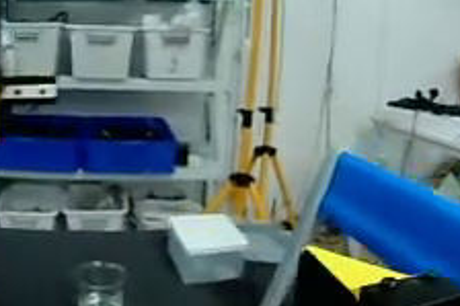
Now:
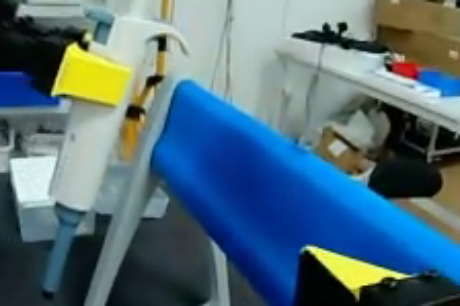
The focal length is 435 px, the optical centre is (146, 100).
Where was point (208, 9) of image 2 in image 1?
[310, 81]
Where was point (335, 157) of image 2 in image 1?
hidden
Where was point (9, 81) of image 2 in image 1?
[128, 149]
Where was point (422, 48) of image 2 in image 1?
out of view
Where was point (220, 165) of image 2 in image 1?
[375, 206]
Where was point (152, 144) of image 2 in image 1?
[320, 198]
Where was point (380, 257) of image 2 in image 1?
out of view
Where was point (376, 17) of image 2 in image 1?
out of view
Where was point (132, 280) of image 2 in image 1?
out of view
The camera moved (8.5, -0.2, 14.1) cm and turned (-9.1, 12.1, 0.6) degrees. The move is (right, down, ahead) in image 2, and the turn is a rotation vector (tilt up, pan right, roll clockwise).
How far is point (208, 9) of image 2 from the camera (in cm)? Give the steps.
Match in image 1: (310, 81)
Lens distortion: too large to triangulate
Depth by eye ≈ 254.3 cm
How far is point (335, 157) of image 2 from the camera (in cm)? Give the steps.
Match in image 1: hidden, so can't triangulate
Depth by eye ≈ 212.3 cm
